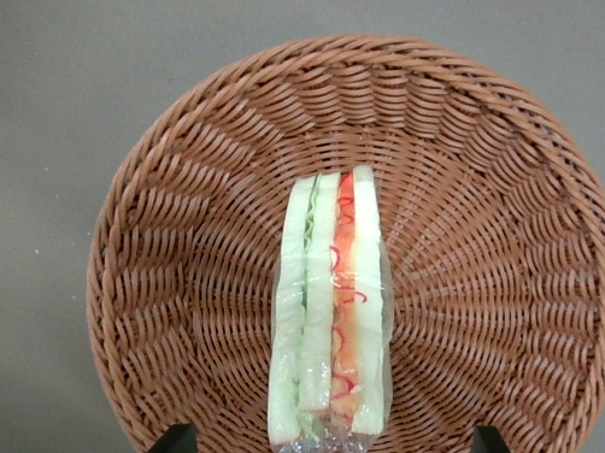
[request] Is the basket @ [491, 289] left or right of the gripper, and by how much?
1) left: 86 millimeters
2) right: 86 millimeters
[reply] 2) right: 86 millimeters
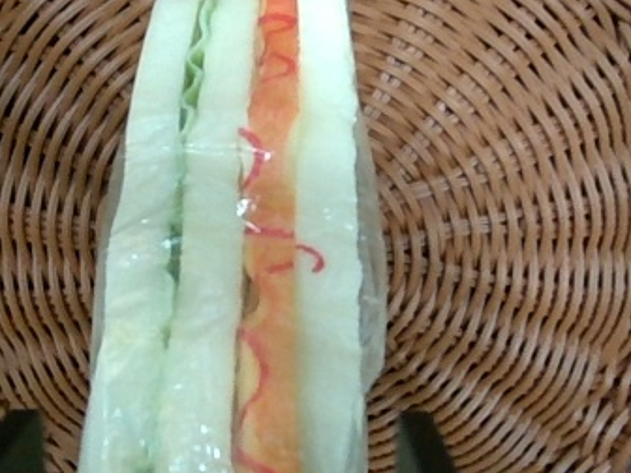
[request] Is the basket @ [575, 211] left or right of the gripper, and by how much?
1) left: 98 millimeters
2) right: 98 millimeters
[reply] 2) right: 98 millimeters
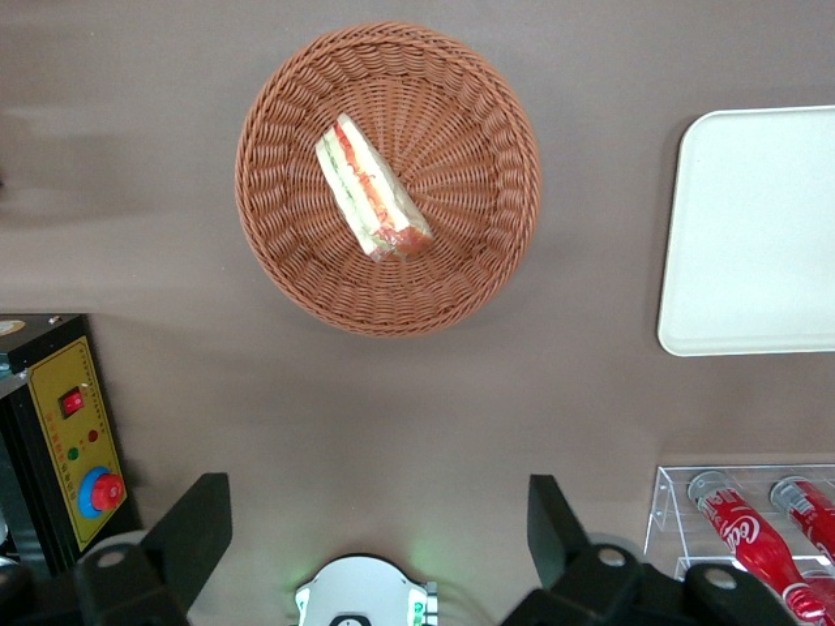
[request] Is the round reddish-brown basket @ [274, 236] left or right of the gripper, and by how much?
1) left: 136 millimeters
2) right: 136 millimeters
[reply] 1) left: 136 millimeters
